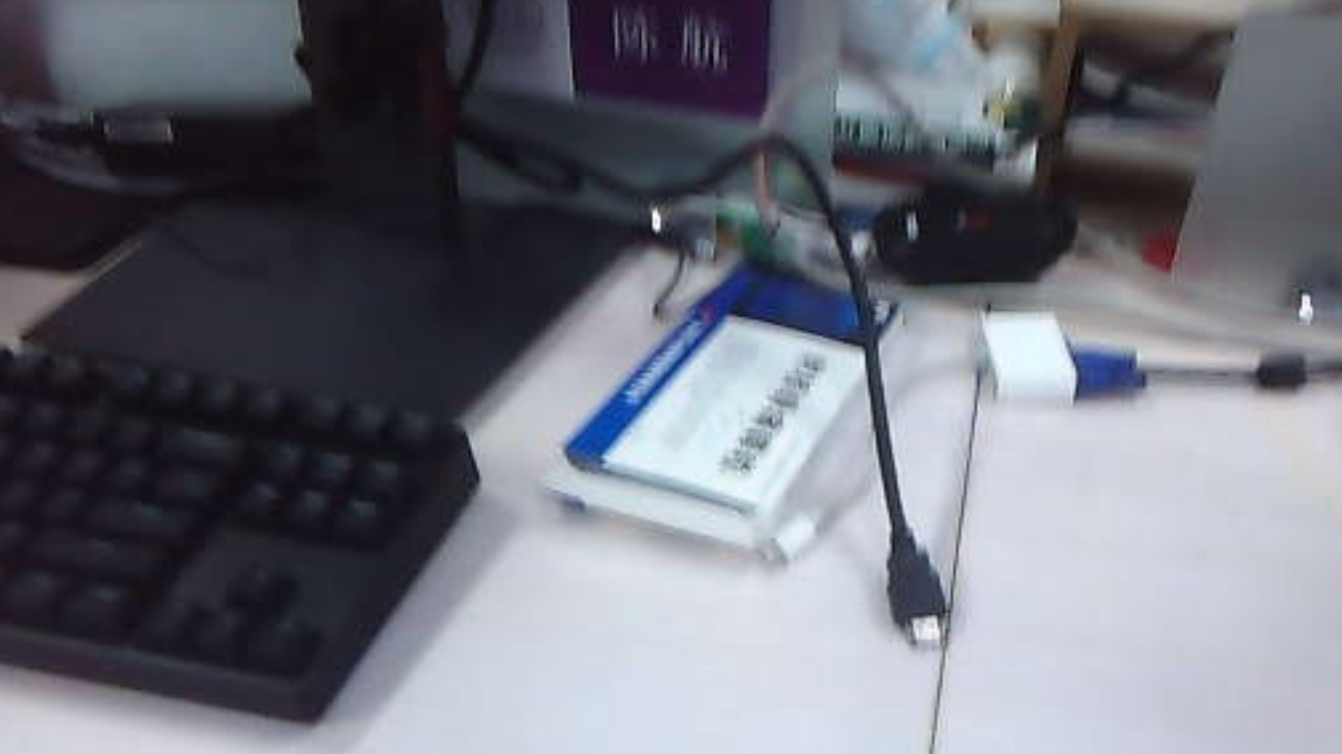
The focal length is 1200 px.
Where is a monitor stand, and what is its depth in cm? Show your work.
Pixel: (291, 294)
Opposite edges: (80, 291), (559, 313)
Apparent size = √((559 − 80)² + (313 − 291)²) = 480 px
Physical size ≈ 23.8 cm
Distance from the camera = focal length × physical size / apparent size = 1200 × 23.8 / 480 = 59.5 cm
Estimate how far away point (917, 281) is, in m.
0.67
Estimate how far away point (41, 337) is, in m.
0.58
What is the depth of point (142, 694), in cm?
41.5
